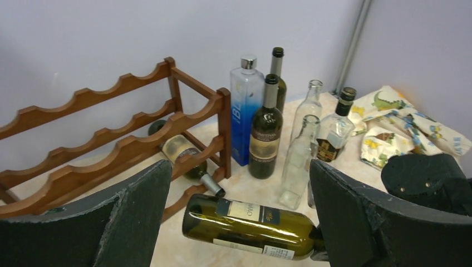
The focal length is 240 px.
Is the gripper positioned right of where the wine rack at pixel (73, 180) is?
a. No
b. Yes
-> b. Yes
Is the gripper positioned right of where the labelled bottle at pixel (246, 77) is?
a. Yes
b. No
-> b. No
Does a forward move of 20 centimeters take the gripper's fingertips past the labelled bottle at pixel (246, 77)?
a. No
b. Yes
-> a. No
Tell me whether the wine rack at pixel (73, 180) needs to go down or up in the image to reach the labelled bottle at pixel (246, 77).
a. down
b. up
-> b. up
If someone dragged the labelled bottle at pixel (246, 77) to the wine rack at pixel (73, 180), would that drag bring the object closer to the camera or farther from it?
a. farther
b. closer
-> b. closer
